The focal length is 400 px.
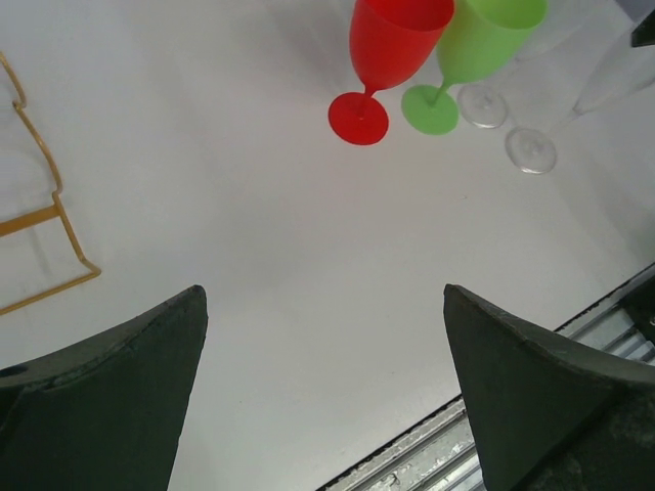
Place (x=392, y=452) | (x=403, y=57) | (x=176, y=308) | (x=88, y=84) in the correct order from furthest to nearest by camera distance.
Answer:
1. (x=88, y=84)
2. (x=392, y=452)
3. (x=403, y=57)
4. (x=176, y=308)

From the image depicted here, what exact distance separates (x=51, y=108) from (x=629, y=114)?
73.7cm

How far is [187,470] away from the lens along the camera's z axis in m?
0.336

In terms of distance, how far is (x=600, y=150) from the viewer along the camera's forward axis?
527 millimetres

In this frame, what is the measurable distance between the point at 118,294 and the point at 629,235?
1.929 ft

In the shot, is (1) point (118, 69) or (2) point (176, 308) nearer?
(2) point (176, 308)

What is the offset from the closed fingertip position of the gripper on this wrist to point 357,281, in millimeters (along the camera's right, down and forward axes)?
(30, 18, 265)

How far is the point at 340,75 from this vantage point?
0.496 m

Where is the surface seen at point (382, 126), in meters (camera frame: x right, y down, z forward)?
(0.062, -0.144, 0.479)

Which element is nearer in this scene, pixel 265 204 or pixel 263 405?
pixel 263 405

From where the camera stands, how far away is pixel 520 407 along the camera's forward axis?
0.298 ft

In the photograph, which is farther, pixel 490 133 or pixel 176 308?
pixel 490 133

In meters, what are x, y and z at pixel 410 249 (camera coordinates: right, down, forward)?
(0.088, 0.003, 0.436)

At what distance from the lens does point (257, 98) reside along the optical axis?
18.31 inches

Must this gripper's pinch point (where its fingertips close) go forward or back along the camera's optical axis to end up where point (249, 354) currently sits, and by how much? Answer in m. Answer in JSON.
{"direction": "forward", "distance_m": 0.225}

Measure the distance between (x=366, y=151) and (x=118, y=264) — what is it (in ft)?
0.954

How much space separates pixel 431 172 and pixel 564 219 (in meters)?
0.175

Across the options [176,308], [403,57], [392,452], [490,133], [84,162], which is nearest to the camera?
[176,308]

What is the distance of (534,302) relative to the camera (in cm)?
44.0

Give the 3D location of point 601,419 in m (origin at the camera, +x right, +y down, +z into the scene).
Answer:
(0.044, 0.028, 0.064)

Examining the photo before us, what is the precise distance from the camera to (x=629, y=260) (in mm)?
480

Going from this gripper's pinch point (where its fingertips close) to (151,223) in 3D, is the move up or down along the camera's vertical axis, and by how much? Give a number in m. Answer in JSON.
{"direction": "up", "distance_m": 0.041}

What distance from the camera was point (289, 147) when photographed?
1.480 ft

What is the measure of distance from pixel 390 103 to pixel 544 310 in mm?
303

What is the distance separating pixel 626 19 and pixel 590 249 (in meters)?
0.419

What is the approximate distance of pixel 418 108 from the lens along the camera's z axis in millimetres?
496

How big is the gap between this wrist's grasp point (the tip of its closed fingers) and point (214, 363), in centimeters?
25.7
